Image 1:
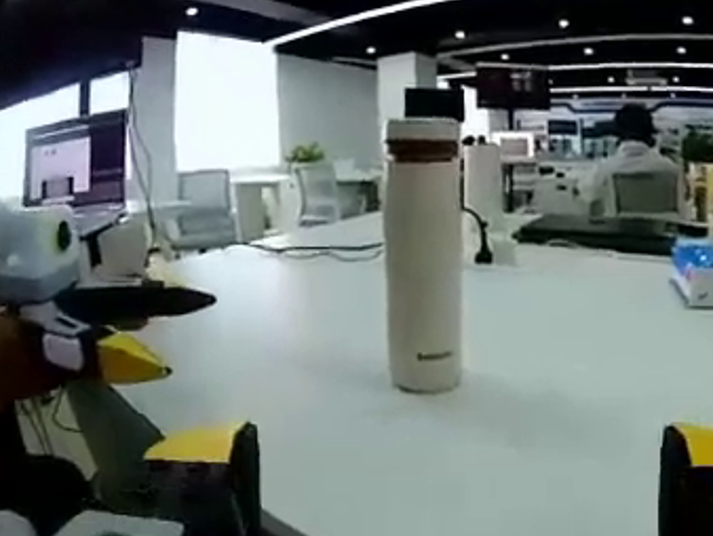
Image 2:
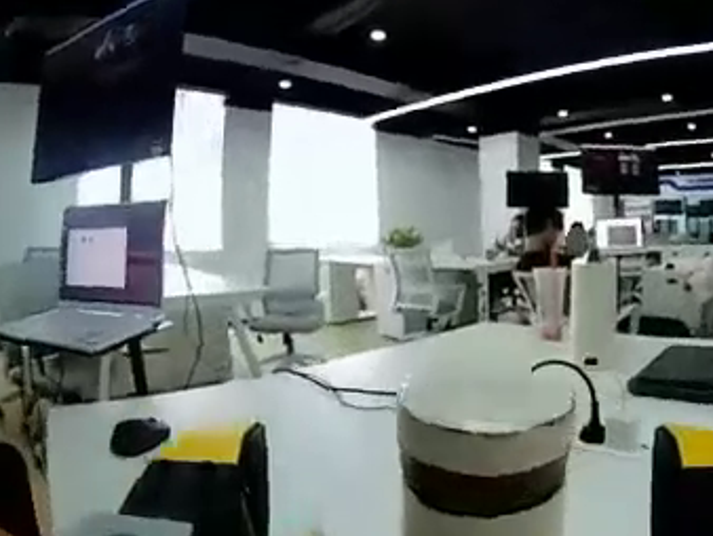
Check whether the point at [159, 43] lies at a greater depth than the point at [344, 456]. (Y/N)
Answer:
Y
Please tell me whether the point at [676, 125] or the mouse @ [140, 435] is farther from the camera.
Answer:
point at [676, 125]
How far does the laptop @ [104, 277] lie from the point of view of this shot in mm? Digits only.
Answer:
913
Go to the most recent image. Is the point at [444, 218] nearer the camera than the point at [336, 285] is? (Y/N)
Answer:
N
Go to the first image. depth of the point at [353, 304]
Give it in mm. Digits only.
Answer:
624
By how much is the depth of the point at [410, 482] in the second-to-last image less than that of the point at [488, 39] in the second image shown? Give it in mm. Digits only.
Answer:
3459
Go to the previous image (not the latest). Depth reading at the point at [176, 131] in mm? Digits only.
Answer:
4815
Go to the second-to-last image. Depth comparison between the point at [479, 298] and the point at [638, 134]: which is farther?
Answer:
point at [638, 134]
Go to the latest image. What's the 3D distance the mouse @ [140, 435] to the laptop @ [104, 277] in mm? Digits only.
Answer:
513
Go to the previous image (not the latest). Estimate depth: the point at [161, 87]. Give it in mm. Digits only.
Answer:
4564
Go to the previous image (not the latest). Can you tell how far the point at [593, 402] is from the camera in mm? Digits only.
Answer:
318
